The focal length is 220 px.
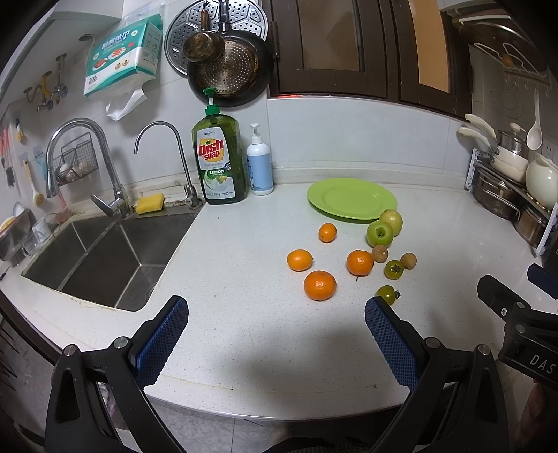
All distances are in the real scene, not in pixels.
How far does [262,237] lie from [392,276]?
0.243 metres

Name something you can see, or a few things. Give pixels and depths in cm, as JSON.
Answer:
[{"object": "sink", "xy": [104, 254], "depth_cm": 51.0}]

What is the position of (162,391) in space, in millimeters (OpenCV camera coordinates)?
(-133, 181, 176)

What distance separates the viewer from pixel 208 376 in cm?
19.8

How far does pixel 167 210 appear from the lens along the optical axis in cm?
58.6

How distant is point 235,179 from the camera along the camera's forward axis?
0.505m

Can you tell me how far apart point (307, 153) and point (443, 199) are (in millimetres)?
450

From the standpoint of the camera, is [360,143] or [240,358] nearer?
[240,358]

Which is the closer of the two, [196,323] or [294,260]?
[196,323]

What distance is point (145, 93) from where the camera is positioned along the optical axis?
1.488 feet

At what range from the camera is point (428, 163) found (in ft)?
1.807

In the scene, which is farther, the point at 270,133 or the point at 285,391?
the point at 270,133

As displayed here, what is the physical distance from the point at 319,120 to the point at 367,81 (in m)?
0.225

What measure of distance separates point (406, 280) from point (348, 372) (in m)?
0.177

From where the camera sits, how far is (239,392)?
18.3 cm

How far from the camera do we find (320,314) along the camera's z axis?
262 millimetres

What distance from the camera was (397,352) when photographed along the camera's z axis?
0.226 feet

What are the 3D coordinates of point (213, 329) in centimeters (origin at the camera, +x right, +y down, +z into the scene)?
(-8.2, 12.0, 25.2)
